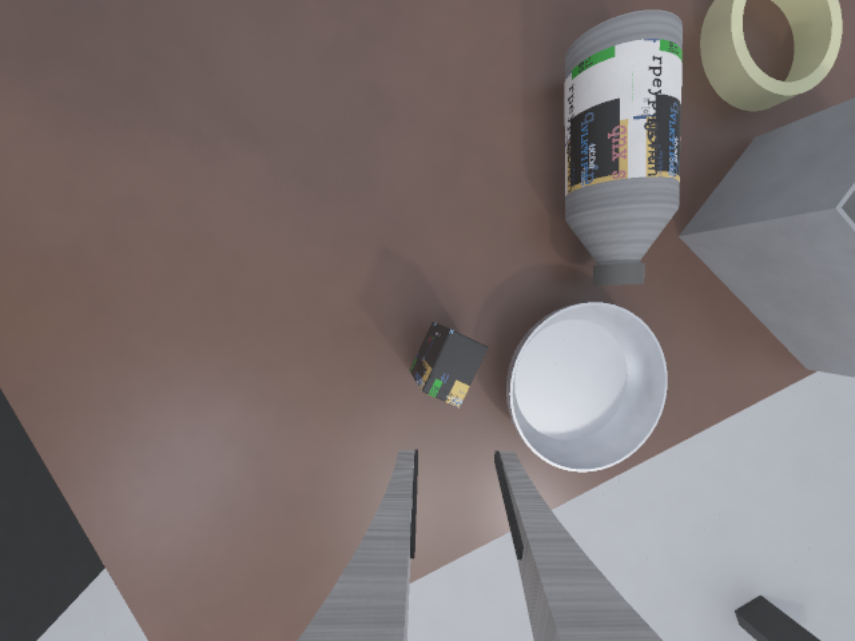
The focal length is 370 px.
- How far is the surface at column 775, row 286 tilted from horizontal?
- 90 degrees
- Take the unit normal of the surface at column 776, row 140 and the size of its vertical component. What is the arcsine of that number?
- 0 degrees
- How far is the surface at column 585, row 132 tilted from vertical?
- 20 degrees
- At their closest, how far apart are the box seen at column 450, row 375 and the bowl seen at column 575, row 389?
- 3.0 cm
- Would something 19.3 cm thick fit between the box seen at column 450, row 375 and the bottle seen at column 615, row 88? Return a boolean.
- False
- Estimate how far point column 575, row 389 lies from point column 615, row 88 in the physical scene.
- 19.1 cm
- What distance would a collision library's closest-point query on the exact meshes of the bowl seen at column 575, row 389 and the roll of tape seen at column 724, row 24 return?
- 18.7 cm
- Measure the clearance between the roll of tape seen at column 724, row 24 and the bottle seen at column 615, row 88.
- 6.2 cm
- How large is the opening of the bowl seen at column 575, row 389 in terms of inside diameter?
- 11.2 cm
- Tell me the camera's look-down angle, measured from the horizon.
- 80 degrees
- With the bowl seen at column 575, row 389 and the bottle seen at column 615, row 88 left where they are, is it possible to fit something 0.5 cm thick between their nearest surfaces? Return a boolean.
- True
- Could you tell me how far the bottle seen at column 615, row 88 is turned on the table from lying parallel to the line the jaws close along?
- 87 degrees
